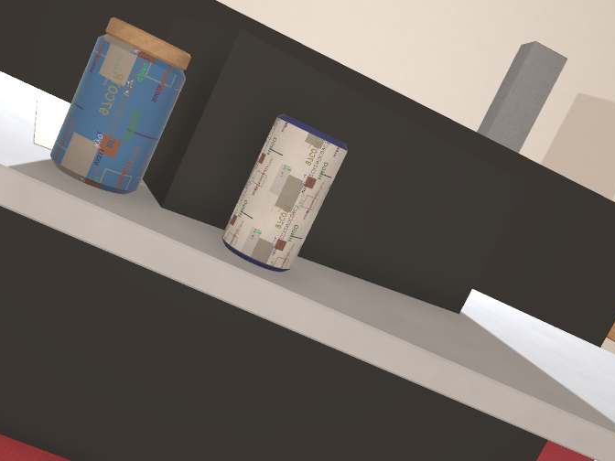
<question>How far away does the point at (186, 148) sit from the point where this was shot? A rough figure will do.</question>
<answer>About 56 cm</answer>
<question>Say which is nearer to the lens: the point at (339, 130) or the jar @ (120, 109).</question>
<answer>The jar @ (120, 109)</answer>
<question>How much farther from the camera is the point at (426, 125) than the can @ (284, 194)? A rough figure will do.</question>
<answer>About 75 cm</answer>
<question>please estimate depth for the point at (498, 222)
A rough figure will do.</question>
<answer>About 73 cm</answer>
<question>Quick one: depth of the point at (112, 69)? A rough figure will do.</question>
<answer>About 51 cm</answer>
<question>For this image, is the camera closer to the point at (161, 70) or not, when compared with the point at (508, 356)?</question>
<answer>Yes</answer>
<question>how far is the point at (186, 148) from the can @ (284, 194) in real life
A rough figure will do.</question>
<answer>About 11 cm</answer>
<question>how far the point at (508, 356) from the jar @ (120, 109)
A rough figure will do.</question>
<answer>About 44 cm</answer>
